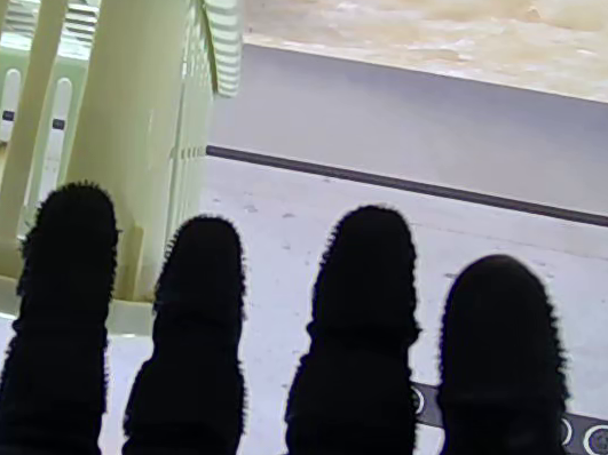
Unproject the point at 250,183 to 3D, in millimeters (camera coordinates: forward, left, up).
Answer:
(563, 51, 39)

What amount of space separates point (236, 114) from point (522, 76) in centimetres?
22.5

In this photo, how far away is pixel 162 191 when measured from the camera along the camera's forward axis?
0.23 m

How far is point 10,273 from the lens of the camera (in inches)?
7.60

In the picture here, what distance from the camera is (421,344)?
0.58 meters

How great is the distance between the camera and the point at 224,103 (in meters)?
0.56

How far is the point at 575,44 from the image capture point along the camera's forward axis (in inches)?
16.76

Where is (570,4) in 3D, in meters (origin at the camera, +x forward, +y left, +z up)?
(0.367, -0.136, 0.117)

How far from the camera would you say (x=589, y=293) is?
0.59 m

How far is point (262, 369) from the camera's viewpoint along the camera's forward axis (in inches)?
22.08

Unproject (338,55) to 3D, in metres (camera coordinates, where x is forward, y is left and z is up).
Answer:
(0.519, -0.024, 0.136)

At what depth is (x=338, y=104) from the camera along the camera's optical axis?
1.866 feet

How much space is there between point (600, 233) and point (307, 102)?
274mm

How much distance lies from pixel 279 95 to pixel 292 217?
0.11 m

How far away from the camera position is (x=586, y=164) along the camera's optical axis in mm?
589
